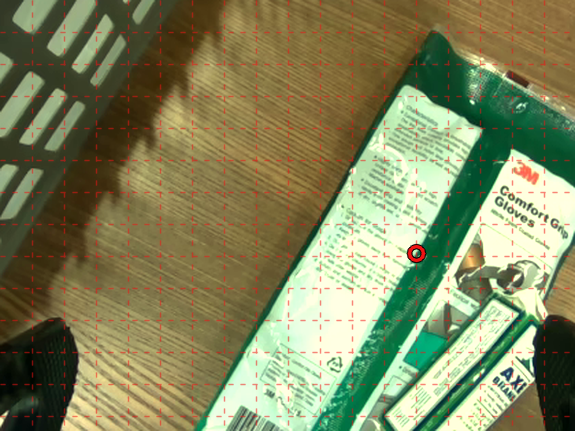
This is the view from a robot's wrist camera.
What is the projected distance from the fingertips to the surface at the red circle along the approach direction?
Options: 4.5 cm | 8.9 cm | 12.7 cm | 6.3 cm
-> 12.7 cm
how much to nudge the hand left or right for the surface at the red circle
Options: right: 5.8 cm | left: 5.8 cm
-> right: 5.8 cm
